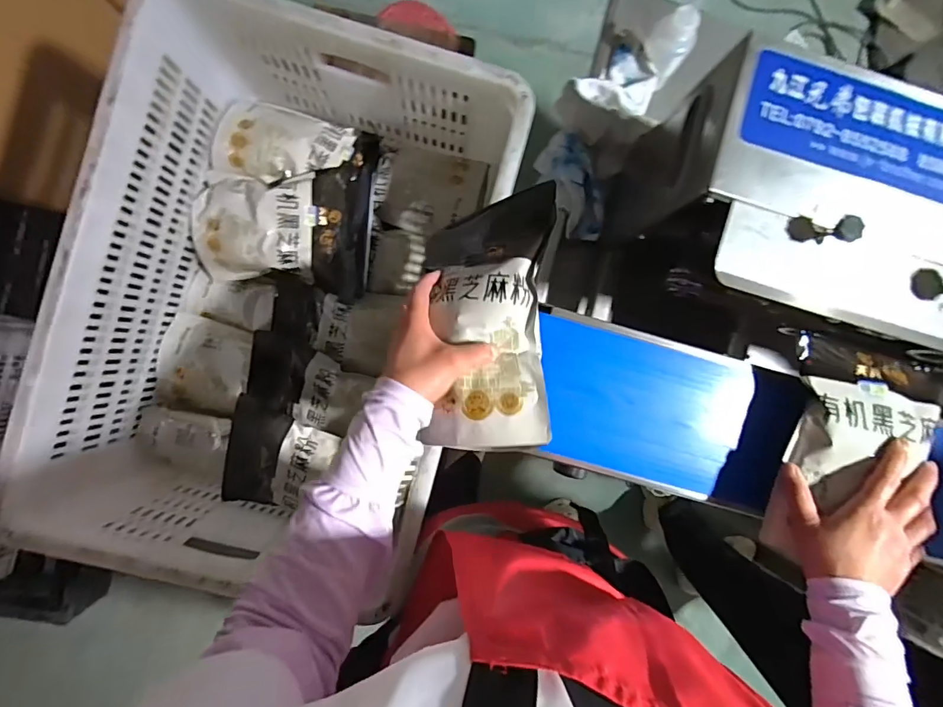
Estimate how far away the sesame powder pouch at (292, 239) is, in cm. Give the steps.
Endpoints: (189, 229), (370, 229)
Actual span ≈ 25.2 cm
Span in the image = 370 - 189 = 181 px
Focal length ≈ 460 px
Depth = focal length · actual span / span in the image = 460 · 25.2 / 181 = 64.0 cm
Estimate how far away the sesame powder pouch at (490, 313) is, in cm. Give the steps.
Endpoints: (490, 205), (485, 451)
Actual span ≈ 22.3 cm
Span in the image = √((490 - 485)² + (451 - 205)²) = 246 px
Depth = focal length · actual span / span in the image = 460 · 22.3 / 246 = 41.7 cm
